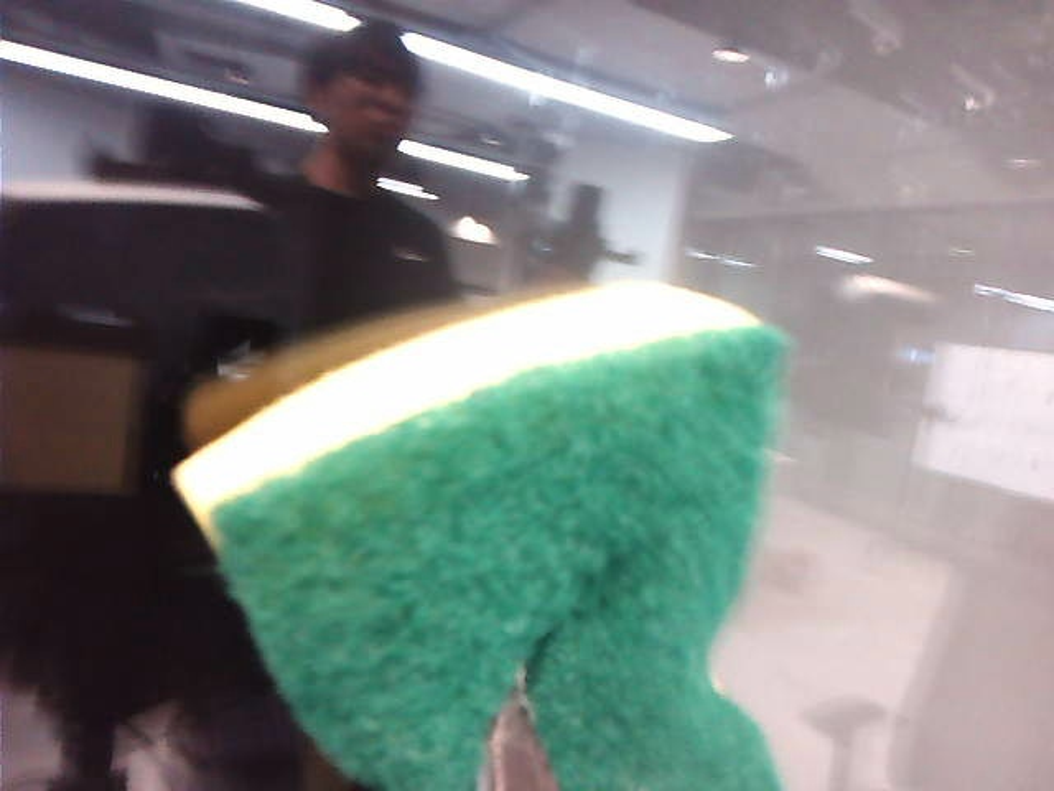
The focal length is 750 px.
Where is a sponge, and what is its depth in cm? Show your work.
Pixel: (514, 490)
Edges: (211, 537), (750, 537)
Apparent size = 750 - 211 = 539 px
Real size ~ 6.6 cm
Depth = focal length * real size / apparent size = 750 * 6.6 / 539 = 9.2 cm
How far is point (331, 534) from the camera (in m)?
0.08
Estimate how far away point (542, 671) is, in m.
0.10
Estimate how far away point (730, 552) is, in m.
0.10
